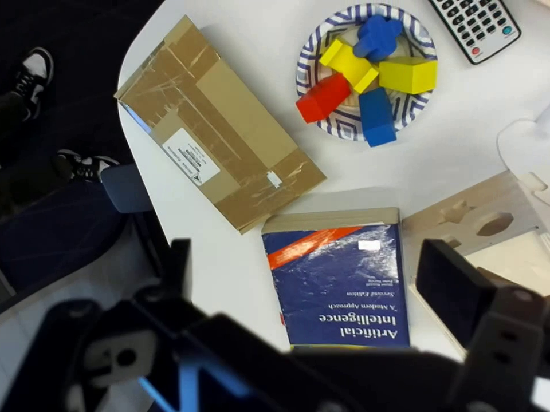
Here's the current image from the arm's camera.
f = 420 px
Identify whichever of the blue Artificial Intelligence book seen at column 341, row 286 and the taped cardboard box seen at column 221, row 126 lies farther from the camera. blue Artificial Intelligence book
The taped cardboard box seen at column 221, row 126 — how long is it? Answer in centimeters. 25.6
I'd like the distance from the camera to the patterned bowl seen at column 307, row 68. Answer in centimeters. 48.8
